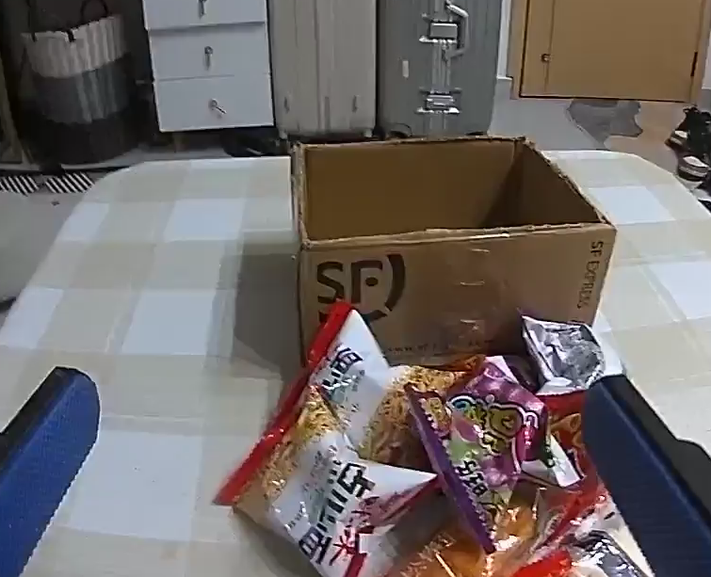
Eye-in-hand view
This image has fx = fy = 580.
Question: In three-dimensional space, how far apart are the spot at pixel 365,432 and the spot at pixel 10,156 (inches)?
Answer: I get 82 in.

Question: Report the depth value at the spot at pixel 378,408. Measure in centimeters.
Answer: Roughly 34 cm.

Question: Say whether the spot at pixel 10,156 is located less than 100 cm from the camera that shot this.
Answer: nope

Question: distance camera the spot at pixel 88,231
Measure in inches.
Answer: Around 23 in.

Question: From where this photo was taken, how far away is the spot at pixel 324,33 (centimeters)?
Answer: It's roughly 161 cm from the lens.

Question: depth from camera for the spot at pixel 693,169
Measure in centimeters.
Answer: 191 cm or so.

